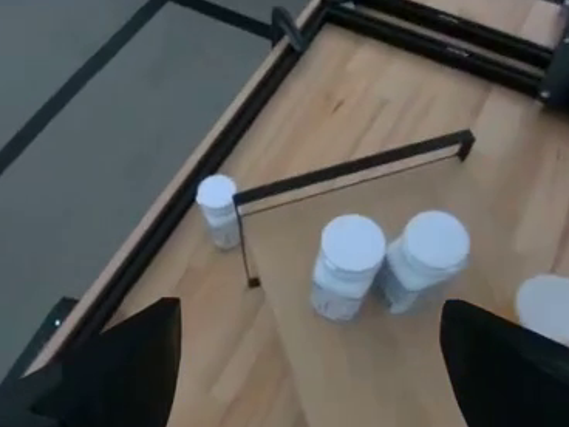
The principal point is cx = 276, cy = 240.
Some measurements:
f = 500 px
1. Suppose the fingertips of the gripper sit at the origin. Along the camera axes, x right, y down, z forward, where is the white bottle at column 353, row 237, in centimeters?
(3.7, -2.1, 19.7)
